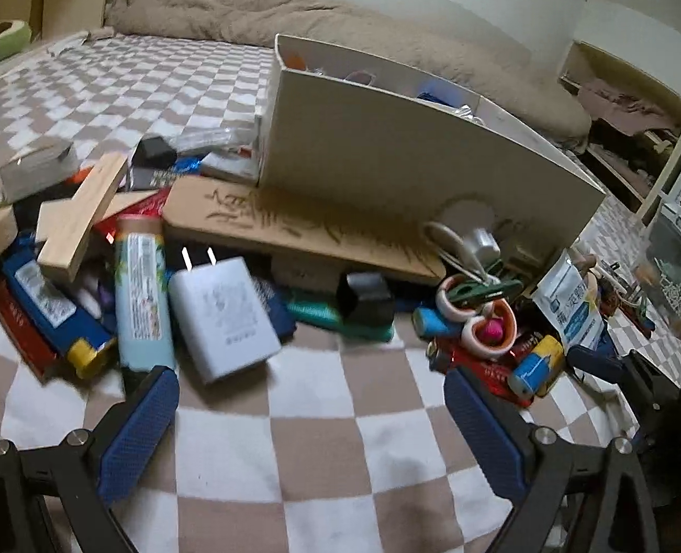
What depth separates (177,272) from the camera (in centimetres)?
13.3

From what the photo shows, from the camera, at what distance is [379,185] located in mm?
186

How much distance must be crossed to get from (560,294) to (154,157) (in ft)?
1.07

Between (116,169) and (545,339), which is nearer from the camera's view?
(116,169)

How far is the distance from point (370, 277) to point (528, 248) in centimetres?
16.4

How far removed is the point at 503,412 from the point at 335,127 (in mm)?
147

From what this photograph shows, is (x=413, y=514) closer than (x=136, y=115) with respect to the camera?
Yes

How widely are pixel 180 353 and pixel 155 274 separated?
1.49 inches

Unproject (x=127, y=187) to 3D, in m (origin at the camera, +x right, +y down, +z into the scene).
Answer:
(-0.127, -0.055, 0.157)

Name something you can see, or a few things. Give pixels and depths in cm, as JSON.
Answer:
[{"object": "white charger", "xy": [224, 315], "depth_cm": 12.4}, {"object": "cream box", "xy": [407, 153], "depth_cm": 17.2}, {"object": "pale green tube", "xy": [140, 294], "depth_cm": 11.3}, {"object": "wooden block", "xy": [80, 216], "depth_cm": 11.4}, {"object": "blue-and-yellow pack", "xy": [51, 305], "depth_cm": 9.5}, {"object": "engraved wooden plank", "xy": [302, 226], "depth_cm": 16.8}]

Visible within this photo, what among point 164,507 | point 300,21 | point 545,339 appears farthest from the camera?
point 300,21

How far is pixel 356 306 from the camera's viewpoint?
160 millimetres

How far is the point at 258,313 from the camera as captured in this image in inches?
5.25

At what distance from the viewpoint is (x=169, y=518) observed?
0.08m

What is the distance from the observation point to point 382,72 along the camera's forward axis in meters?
0.36

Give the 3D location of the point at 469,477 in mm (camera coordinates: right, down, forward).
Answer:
(66, 98, 127)

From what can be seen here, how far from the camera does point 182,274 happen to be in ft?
0.39

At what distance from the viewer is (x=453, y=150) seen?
17.5 cm
